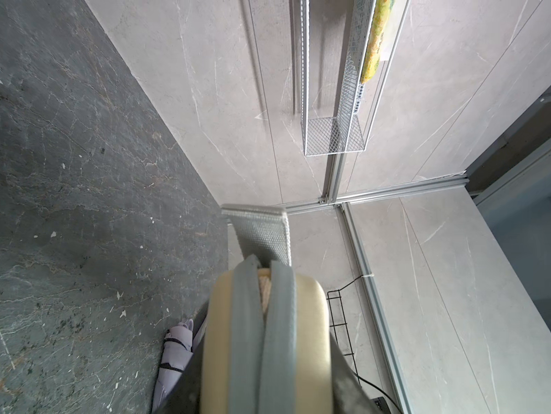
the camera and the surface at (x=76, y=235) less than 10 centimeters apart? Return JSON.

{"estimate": false}

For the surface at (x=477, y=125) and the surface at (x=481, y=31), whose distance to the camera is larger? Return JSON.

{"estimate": "surface at (x=477, y=125)"}

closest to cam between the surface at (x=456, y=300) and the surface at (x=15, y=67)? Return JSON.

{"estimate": "surface at (x=15, y=67)"}

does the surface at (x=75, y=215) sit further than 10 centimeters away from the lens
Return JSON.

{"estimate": true}

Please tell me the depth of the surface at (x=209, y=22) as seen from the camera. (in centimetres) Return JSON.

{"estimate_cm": 36.4}

